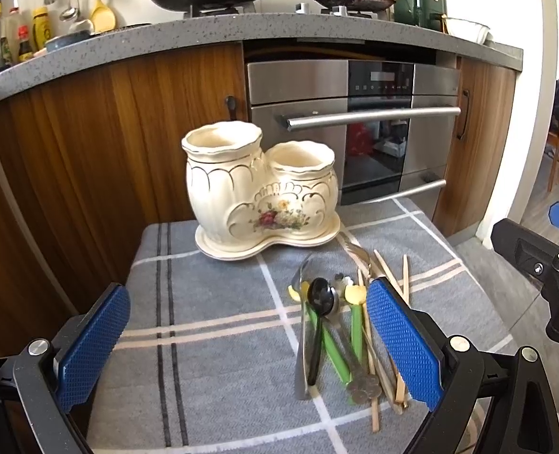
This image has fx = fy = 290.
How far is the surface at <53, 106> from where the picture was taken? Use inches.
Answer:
13.0 in.
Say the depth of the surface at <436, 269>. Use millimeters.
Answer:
335 mm.
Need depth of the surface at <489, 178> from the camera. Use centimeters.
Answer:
95.3 cm.
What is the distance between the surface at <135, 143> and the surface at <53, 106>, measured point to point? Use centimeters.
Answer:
15.9 cm.
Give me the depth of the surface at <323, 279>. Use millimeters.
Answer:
316 mm.
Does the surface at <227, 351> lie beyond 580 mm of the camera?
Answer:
No.
